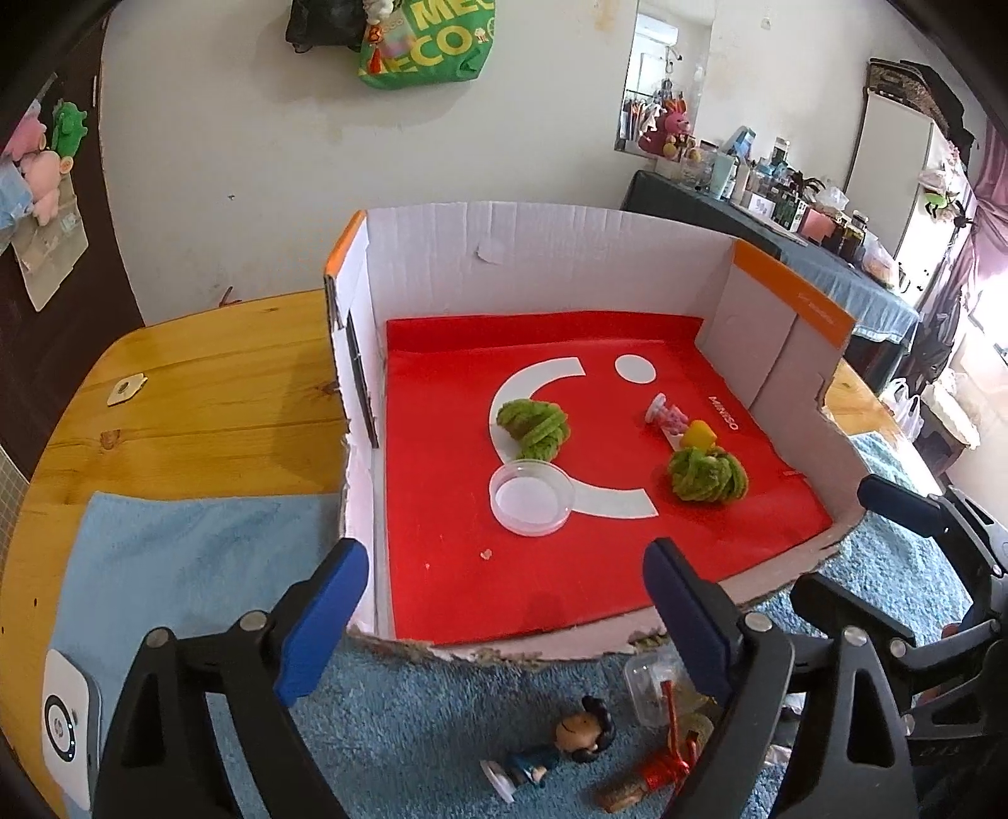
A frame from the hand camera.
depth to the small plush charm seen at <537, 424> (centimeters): 20.0
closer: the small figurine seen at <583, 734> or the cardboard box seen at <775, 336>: small figurine
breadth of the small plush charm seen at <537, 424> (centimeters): 3.8
